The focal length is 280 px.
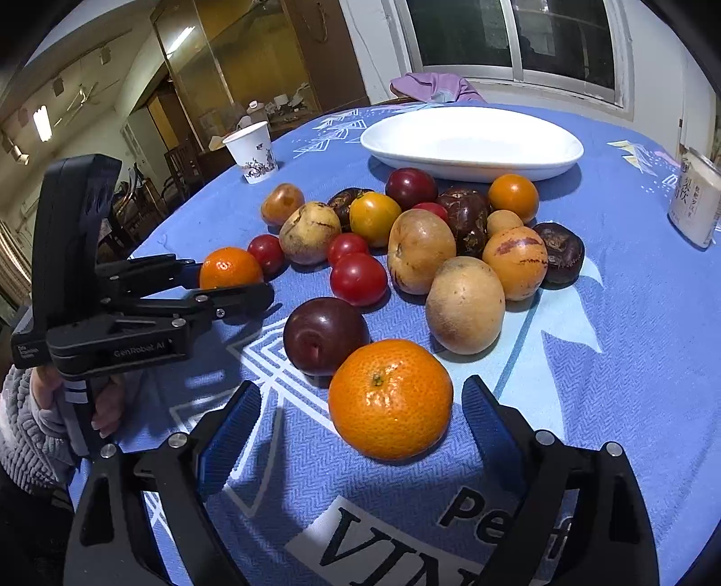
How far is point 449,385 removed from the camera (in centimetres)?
9.7

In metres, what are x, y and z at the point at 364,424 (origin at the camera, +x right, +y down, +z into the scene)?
(0.001, 0.039, 0.086)

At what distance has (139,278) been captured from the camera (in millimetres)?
146

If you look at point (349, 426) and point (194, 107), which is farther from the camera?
point (194, 107)

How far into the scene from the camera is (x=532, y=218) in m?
0.163

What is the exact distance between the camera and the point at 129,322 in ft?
0.319

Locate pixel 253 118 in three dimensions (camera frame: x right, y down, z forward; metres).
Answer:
(-0.547, -0.953, 1.083)

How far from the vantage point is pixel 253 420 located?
0.338ft

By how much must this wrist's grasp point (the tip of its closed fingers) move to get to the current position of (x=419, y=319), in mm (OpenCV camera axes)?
(30, -30, 20)

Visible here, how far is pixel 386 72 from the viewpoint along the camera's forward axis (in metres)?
1.061

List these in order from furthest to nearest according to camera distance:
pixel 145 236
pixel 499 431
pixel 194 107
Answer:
1. pixel 145 236
2. pixel 194 107
3. pixel 499 431

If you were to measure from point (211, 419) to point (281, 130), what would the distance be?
1.304 metres

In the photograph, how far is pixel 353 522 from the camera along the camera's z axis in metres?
0.088

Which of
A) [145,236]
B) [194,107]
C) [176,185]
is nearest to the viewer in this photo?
[194,107]

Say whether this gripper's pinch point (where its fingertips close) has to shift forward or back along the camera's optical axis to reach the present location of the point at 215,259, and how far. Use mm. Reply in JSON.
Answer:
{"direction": "forward", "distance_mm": 32}

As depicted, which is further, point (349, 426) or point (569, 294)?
point (569, 294)

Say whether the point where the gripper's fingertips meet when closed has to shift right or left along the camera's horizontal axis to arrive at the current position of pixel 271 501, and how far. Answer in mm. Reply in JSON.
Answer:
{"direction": "left", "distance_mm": 43}

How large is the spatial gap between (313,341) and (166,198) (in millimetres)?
2393

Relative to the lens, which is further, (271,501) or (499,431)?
(271,501)

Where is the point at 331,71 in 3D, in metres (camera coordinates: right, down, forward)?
(-0.145, -1.117, 0.958)

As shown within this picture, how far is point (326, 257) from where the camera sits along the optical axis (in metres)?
0.191

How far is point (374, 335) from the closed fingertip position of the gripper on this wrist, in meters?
0.030

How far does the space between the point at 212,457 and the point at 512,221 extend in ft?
0.621

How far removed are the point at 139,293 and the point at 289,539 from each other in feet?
0.586

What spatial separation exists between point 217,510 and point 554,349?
0.187m

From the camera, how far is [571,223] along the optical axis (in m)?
0.166

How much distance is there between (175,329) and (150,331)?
0.012 m
